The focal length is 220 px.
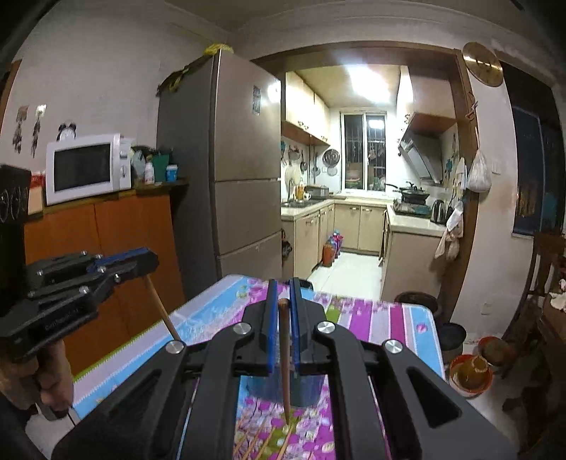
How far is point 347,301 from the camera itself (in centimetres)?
65.9

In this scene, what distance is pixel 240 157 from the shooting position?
100.4cm

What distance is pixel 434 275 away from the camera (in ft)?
4.529

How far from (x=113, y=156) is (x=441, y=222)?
2198 mm

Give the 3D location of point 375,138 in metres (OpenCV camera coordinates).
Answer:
(1.486, -1.556, 3.073)

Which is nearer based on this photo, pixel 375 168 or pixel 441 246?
pixel 441 246

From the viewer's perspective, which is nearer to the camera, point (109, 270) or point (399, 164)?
point (109, 270)

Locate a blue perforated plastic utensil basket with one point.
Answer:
(279,387)

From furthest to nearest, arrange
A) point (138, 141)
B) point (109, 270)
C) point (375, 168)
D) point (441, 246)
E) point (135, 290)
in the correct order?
point (375, 168) → point (441, 246) → point (138, 141) → point (135, 290) → point (109, 270)

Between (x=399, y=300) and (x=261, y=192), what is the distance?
1204 mm

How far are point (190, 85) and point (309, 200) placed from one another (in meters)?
2.305

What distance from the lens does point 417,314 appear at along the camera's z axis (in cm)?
54.7

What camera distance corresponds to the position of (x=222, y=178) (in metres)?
0.928

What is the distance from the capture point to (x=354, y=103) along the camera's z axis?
2.759 meters

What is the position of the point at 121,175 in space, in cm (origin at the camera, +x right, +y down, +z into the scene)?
(-70.2, -25.3, 72.3)

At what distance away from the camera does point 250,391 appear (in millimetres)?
343

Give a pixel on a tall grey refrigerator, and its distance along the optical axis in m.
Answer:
(234,177), 0.987 m

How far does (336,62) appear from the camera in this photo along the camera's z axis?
4.084 ft

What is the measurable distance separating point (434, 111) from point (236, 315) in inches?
69.00
